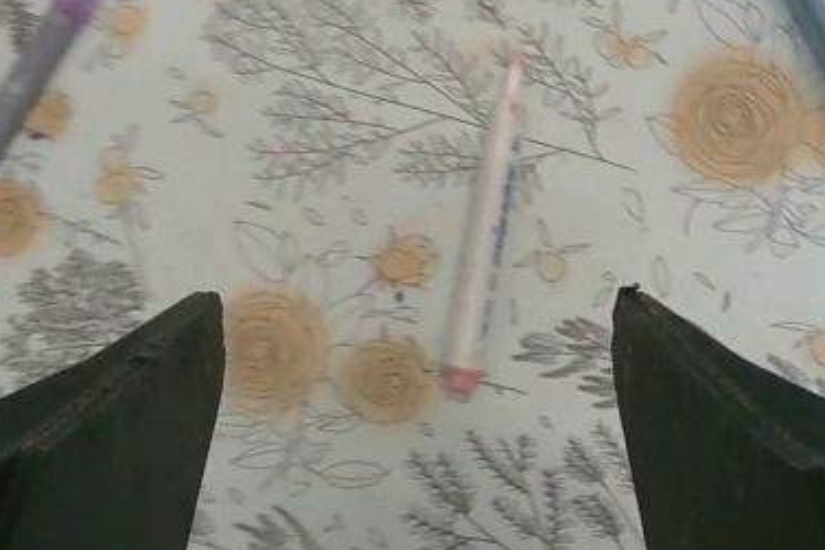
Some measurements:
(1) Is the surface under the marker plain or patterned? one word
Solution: Patterned
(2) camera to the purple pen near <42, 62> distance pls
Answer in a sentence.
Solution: That's 306 mm.
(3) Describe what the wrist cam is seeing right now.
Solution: A slim white marker with a pinkish-red end lies between two dark gripper fingers, on a pale surface printed with orange flowers and grey leafy sprigs. Part of a grey and purple pen-like object shows at the top left, and a bluish object is cut off at the top right corner.
